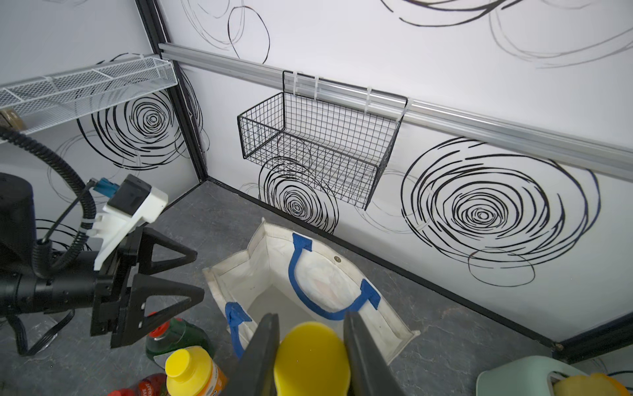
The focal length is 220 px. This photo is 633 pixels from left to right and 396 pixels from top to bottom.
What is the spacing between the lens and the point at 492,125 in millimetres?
352

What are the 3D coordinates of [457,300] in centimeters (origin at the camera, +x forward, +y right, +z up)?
(60.4, 40.3, -26.3)

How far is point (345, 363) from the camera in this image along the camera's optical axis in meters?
0.078

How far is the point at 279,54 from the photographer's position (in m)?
0.495

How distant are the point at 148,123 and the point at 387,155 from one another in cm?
70.7

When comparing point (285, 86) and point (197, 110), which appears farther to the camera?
point (197, 110)

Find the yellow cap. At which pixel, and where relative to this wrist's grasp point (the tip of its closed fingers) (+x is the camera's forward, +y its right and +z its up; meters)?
(311, 357), offset (-0.017, 0.000, -0.002)

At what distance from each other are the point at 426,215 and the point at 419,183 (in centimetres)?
8.6

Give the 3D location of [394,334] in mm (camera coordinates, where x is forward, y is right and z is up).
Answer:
(327, 125, -190)

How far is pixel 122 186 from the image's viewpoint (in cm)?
23.1

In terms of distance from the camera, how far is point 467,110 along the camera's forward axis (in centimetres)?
37.7

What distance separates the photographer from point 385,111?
0.412m

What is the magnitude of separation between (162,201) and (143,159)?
1.930ft

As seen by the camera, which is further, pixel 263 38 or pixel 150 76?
pixel 150 76

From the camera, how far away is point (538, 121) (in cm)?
34.0

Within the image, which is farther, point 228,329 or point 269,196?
point 269,196

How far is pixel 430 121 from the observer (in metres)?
0.386

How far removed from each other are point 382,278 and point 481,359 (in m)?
0.253
